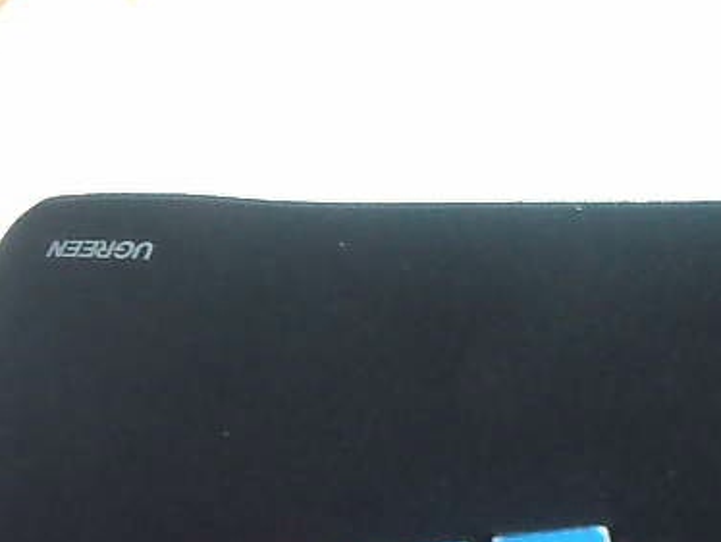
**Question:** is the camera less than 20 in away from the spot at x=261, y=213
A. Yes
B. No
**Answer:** A. Yes

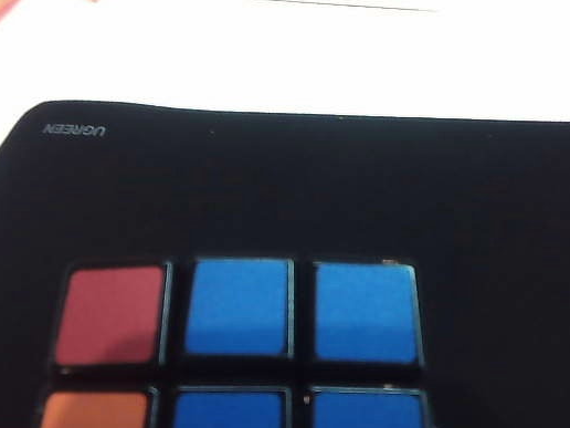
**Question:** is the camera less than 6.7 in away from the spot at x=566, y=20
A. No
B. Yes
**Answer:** A. No

